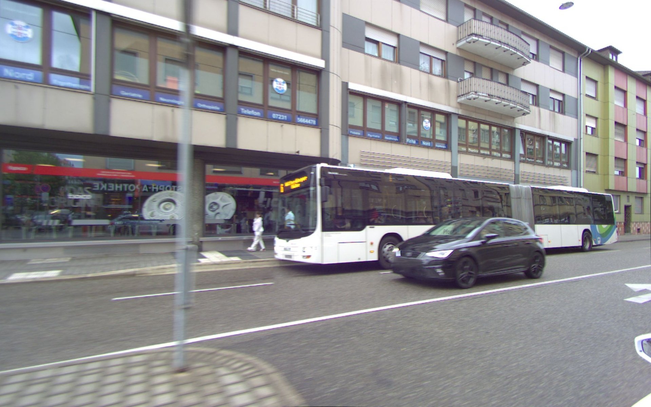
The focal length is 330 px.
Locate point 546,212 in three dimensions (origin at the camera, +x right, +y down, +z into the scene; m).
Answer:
(11.87, 0.34, 18.15)

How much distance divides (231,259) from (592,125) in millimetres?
31229

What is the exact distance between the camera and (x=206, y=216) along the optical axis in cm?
1208

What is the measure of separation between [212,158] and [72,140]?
395 cm

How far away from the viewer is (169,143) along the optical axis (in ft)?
33.4

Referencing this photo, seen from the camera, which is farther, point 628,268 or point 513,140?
point 513,140

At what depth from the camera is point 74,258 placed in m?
10.0

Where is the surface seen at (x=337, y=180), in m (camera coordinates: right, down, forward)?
(0.24, -0.64, 8.67)

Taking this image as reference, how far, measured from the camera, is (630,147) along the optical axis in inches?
1199

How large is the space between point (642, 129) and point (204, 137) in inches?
1595

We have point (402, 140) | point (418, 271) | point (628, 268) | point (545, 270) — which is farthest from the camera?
point (402, 140)

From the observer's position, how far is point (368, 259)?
9135 mm

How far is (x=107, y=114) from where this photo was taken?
30.8 feet

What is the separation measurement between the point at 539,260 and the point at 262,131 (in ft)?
29.9

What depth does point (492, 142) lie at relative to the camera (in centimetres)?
2086

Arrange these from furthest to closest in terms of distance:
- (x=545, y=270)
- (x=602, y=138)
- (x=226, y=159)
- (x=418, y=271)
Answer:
(x=602, y=138) → (x=226, y=159) → (x=545, y=270) → (x=418, y=271)

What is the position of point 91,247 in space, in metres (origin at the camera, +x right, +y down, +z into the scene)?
(-7.26, 1.22, 10.23)

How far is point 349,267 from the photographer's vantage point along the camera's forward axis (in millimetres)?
10169

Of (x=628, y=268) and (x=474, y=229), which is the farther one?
(x=628, y=268)

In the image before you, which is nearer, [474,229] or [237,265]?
[474,229]

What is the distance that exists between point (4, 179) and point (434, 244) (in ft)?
37.8

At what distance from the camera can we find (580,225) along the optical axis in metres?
15.6

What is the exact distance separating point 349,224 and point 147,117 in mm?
6694
